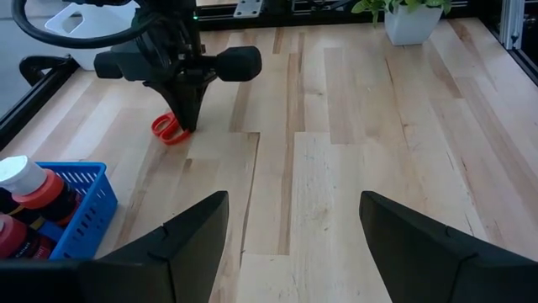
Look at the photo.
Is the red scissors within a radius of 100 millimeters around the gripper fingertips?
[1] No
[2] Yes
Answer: 1
